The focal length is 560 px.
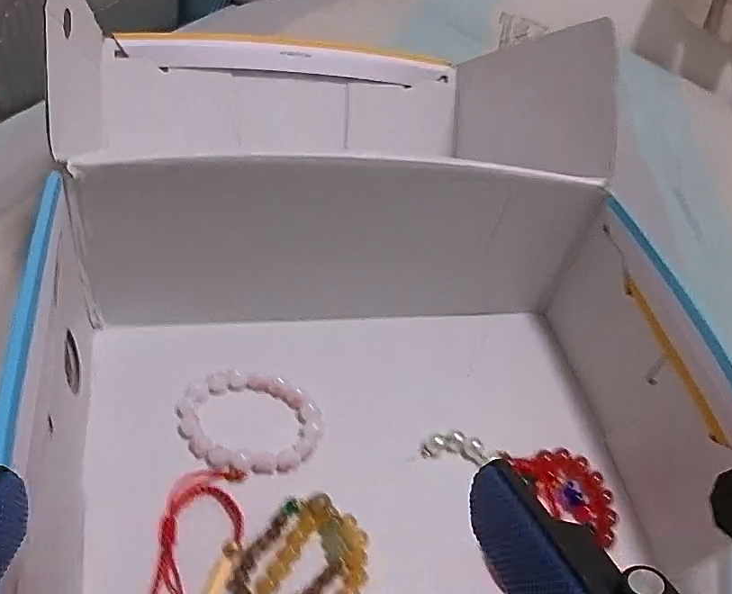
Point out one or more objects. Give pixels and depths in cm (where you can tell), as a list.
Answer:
- pink bead bracelet [249,419]
- red cord bracelet [186,550]
- open white cardboard box [342,235]: 31.5 cm

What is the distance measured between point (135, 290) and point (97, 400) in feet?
0.222

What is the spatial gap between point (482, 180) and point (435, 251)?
0.180 ft

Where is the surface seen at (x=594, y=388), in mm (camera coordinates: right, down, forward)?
(162, 60, 361)

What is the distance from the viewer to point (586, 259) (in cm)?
36.8

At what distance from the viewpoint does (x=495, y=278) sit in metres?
0.377

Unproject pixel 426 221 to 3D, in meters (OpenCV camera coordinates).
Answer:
(0.036, -0.044, 0.325)

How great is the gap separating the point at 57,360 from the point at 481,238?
255mm

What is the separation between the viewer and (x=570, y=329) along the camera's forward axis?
38.7 centimetres

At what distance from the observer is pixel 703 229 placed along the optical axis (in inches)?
24.91

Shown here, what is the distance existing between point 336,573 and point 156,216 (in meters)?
0.202

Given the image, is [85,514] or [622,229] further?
[622,229]

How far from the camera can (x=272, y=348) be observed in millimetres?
333

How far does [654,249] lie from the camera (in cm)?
30.5

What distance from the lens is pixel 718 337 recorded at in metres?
0.261

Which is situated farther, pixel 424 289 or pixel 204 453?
pixel 424 289

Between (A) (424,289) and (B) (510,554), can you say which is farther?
(A) (424,289)

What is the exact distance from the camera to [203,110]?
17.95 inches
